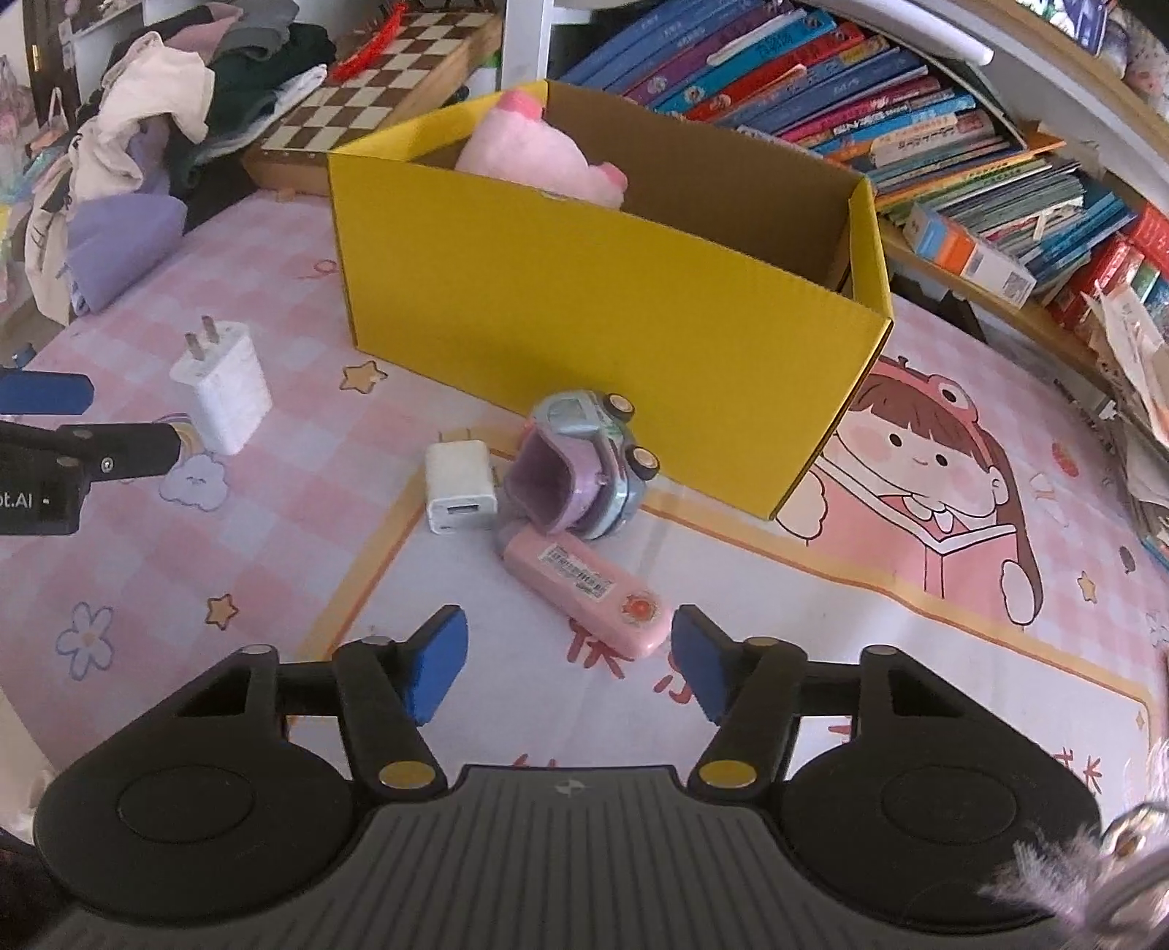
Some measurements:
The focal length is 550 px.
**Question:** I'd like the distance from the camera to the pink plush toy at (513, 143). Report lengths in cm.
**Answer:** 21.3

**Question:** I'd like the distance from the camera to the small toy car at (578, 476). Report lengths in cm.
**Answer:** 19.0

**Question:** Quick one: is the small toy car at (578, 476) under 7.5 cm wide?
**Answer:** yes

